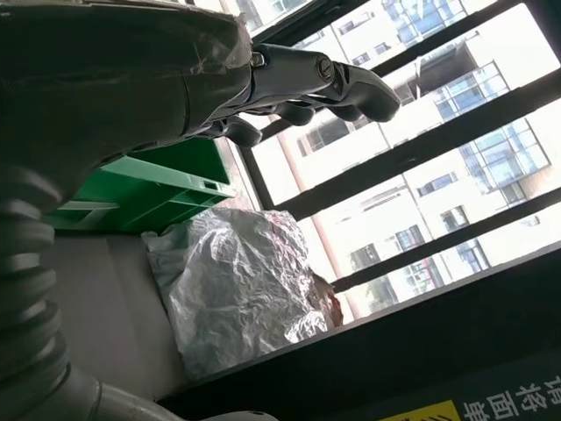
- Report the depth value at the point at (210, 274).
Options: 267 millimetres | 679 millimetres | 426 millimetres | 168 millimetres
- 426 millimetres
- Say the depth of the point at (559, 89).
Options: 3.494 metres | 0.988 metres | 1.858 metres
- 1.858 metres
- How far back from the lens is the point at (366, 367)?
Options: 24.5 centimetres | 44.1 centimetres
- 24.5 centimetres
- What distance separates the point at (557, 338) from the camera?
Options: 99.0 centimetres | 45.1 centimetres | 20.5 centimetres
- 20.5 centimetres
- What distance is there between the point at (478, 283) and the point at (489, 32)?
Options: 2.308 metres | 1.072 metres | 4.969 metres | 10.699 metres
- 2.308 metres
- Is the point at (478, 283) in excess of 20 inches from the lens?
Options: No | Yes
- No
